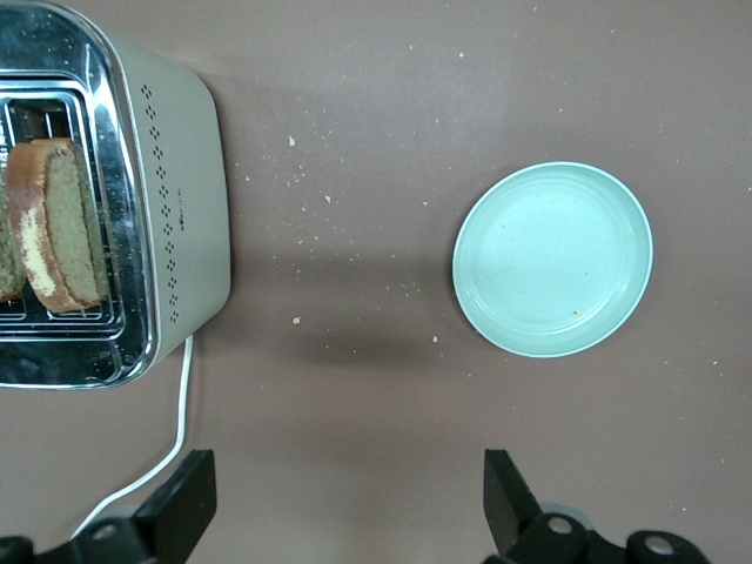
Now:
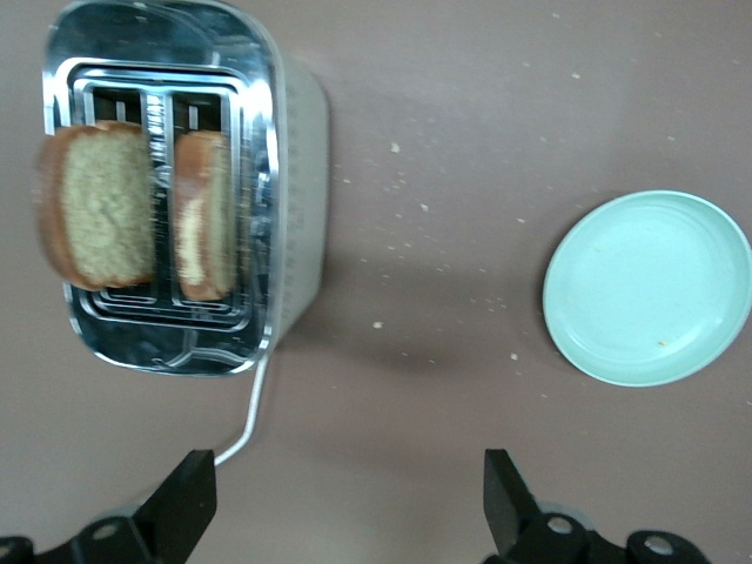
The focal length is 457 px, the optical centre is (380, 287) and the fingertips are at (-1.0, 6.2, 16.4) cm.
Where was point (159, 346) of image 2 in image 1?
[38, 361]
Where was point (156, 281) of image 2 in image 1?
[24, 296]
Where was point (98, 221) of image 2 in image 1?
out of view
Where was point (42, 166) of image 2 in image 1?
out of view
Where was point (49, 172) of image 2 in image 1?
out of view
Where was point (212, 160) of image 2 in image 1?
[51, 167]
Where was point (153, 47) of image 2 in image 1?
out of view
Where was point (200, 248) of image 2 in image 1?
[45, 258]
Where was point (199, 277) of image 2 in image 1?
[52, 288]
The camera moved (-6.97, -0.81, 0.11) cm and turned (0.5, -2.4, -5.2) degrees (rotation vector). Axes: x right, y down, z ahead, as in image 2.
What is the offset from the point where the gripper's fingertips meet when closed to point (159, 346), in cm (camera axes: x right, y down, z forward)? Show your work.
In image 1: (38, 361)
Lens distortion: small
Corrected for the turn = (38, 361) rotated by (-0.5, 2.4, 5.2) degrees = (61, 333)
Parallax in x = 61 - 159 = -98 px
Pixels from centre = 61 - 380 = -319 px
Depth = (focal length * move right - pixels from centre * move ahead) / parallax = (457 * (-6.97) - (-319) * 0.11) / (-98) = (-3185.29 - (-35.09)) / (-98) = -3150.2 / (-98) = 32.1 cm
Right of the camera = (x - centre x) * depth / focal length = (159 - 380) * 32.1 / 457 = -15.5 cm
Down from the camera = (y - centre y) * depth / focal length = (346 - 287) * 32.1 / 457 = 4.1 cm
Offset = (right, down, depth) - fingertips = (-15.5, 4.1, 32.1) - (-1.0, 6.2, 16.4) = (-14.5, -2.1, 15.7) cm
Is that point where the fingertips would close? no
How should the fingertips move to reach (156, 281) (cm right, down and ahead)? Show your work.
In image 1: (24, 296)
Lens distortion: small
Corrected for the turn = (24, 296) rotated by (-0.5, 2.4, 5.2) degrees = (54, 269)
Parallax in x = 54 - 156 = -102 px
Pixels from centre = 54 - 380 = -326 px
Depth = (focal length * move right - pixels from centre * move ahead) / parallax = (457 * (-6.97) - (-326) * 0.11) / (-102) = (-3185.29 - (-35.86)) / (-102) = -3149.43 / (-102) = 30.9 cm
Right of the camera = (x - centre x) * depth / focal length = (156 - 380) * 30.9 / 457 = -15.1 cm
Down from the camera = (y - centre y) * depth / focal length = (281 - 287) * 30.9 / 457 = -0.4 cm
Offset = (right, down, depth) - fingertips = (-15.1, -0.4, 30.9) - (-1.0, 6.2, 16.4) = (-14.1, -6.6, 14.5) cm
Is that point where the fingertips would close? no
